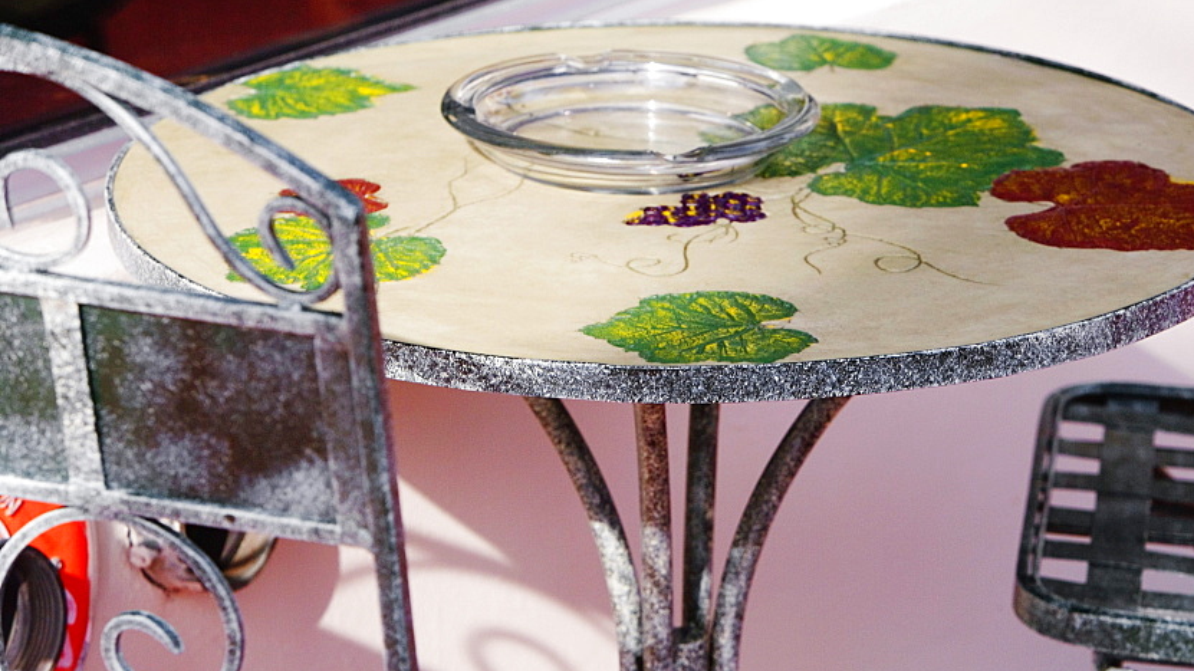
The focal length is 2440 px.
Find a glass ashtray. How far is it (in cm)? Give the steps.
Location: (630, 119)
Opposite edges: (446, 117), (816, 119)
Apparent span = √((816 - 446)² + (119 - 117)²) = 370 px
Physical span ≈ 20.5 cm
Distance from the camera = focal length × physical span / apparent span = 2440 × 20.5 / 370 = 135.2 cm
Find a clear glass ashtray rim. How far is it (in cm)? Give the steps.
Location: (631, 62)
Opposite edges: (441, 105), (818, 114)
Apparent span = √((818 - 441)² + (114 - 105)²) = 377 px
Physical span ≈ 20.3 cm
Distance from the camera = focal length × physical span / apparent span = 2440 × 20.3 / 377 = 131.4 cm
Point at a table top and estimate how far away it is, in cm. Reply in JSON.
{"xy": [766, 256], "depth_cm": 118.4}
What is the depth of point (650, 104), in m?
1.380
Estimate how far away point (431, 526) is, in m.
1.601
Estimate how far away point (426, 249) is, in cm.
118.3
